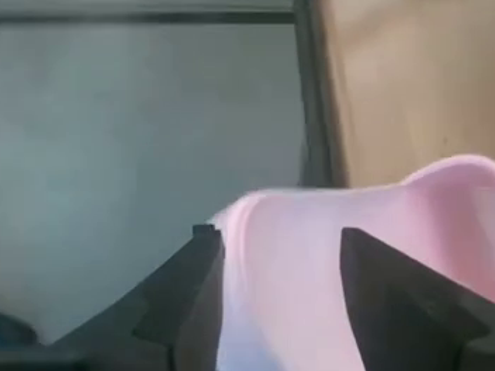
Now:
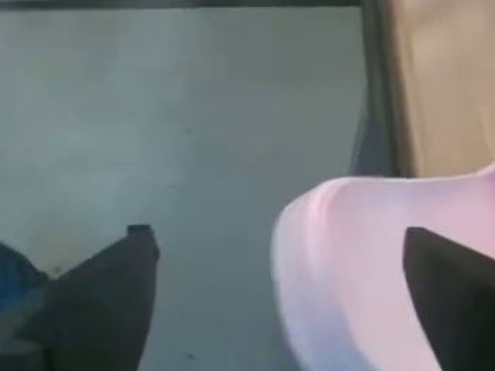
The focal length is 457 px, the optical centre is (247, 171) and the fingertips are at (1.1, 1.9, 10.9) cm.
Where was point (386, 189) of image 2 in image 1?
[307, 201]
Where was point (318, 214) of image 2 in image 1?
[236, 229]
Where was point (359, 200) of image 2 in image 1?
[278, 213]
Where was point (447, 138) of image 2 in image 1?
[377, 149]
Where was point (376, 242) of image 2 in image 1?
[299, 254]
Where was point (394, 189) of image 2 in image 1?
[316, 200]
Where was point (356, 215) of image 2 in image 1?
[276, 229]
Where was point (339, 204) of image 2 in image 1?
[257, 218]
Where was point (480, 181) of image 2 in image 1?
[401, 191]
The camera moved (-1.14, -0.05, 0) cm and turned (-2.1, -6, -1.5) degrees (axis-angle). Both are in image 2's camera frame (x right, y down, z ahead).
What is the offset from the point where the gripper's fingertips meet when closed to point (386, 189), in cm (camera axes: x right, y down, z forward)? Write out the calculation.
Same point in image 1: (307, 201)
Lens distortion: small
Corrected for the turn = (307, 201) rotated by (2.1, 6, 1.5) degrees = (356, 187)
Disparity in x = 356 − 386 = -30 px
Pixels from centre = 356 − 247 = 109 px
Depth = (focal length × move right − pixels from centre × move ahead) / disparity = (457 × (-1.14) − 109 × 0) / (-30) = (-520.98 − 0) / (-30) = -520.98 / (-30) = 17.4 cm
Right of the camera = (x − centre x) × depth / focal length = (386 − 247) × 17.4 / 457 = 5.3 cm
Down from the camera = (y − centre y) × depth / focal length = (189 − 171) × 17.4 / 457 = 0.7 cm
From the fingertips = (right, down, depth) − fingertips = (5.3, 0.7, 17.4) − (1.1, 1.9, 10.9) = (4.2, -1.2, 6.5) cm
Between the fingers? no
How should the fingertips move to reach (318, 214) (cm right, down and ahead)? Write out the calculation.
Same point in image 1: (236, 229)
Lens distortion: small
Corrected for the turn = (236, 229) rotated by (2.1, 6, 1.5) degrees = (283, 212)
Disparity in x = 283 − 318 = -35 px
Pixels from centre = 283 − 247 = 36 px
Depth = (focal length × move right − pixels from centre × move ahead) / disparity = (457 × (-1.14) − 36 × 0) / (-35) = (-520.98 − 0) / (-35) = -520.98 / (-35) = 14.9 cm
Right of the camera = (x − centre x) × depth / focal length = (318 − 247) × 14.9 / 457 = 2.3 cm
Down from the camera = (y − centre y) × depth / focal length = (214 − 171) × 14.9 / 457 = 1.4 cm
From the fingertips = (right, down, depth) − fingertips = (2.3, 1.4, 14.9) − (1.1, 1.9, 10.9) = (1.2, -0.5, 4.0) cm
Between the fingers? no
